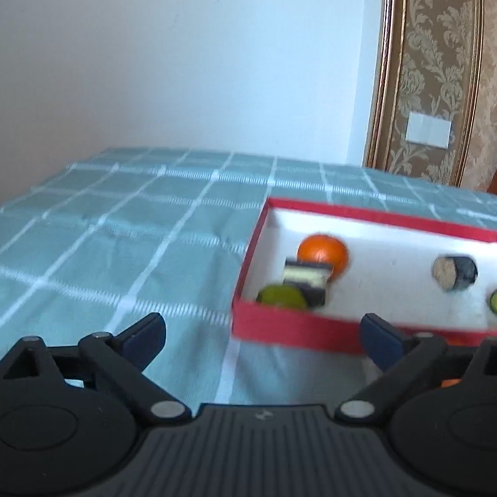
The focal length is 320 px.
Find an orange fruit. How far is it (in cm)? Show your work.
Location: (318, 248)
Endpoints: (302, 241), (346, 265)
Apparent size = √((346 - 302)² + (265 - 241)²) = 50 px
Physical size ≈ 4.2 cm
Distance from the camera = focal length × physical size / apparent size = 320 × 4.2 / 50 = 26.9 cm
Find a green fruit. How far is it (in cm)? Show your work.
Location: (275, 295)
Endpoints: (259, 292), (305, 298)
Apparent size = √((305 - 259)² + (298 - 292)²) = 46 px
Physical size ≈ 3.1 cm
Distance from the camera = focal length × physical size / apparent size = 320 × 3.1 / 46 = 21.6 cm
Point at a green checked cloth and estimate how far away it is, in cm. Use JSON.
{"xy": [131, 234], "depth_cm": 31.8}
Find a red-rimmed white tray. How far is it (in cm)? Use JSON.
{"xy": [393, 250], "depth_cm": 33.3}
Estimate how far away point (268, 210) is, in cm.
35.6
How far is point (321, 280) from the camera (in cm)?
22.7
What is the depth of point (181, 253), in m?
0.299
